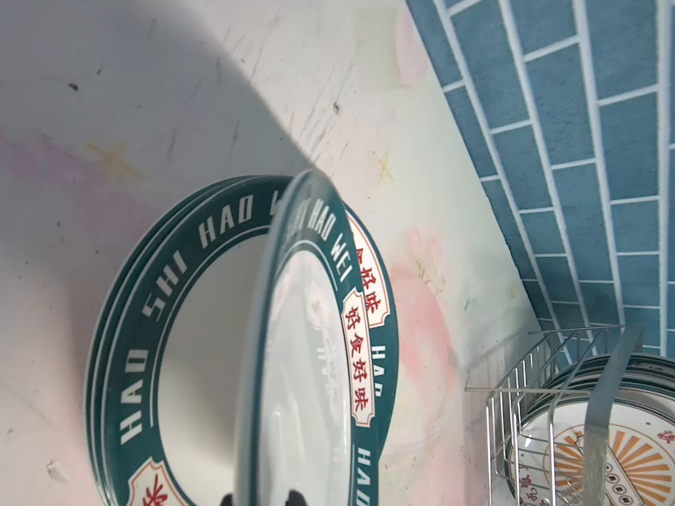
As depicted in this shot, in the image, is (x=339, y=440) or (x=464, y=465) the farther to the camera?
(x=464, y=465)

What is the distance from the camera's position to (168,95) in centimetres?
15.2

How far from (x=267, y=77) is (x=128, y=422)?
0.172 metres

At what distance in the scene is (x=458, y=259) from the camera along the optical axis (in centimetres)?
39.5

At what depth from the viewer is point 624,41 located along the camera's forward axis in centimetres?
33.9

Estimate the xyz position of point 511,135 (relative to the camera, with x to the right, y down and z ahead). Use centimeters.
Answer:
(16.8, -10.7, 42.7)

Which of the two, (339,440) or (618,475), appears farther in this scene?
(618,475)

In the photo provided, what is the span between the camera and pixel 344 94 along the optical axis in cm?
25.2

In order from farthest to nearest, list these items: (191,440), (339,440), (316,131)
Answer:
(316,131), (339,440), (191,440)

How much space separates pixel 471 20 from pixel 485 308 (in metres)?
0.267

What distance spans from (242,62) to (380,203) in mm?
138

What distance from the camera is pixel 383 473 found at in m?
0.280

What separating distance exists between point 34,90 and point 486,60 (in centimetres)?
36.1

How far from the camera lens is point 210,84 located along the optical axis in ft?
0.556

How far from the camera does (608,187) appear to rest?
0.447 m

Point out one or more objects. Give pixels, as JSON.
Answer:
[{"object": "top plate", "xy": [299, 395]}, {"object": "dish rack", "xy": [503, 395]}]

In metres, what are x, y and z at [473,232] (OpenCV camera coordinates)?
(0.137, -0.016, 0.425)

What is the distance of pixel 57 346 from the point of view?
0.109 meters
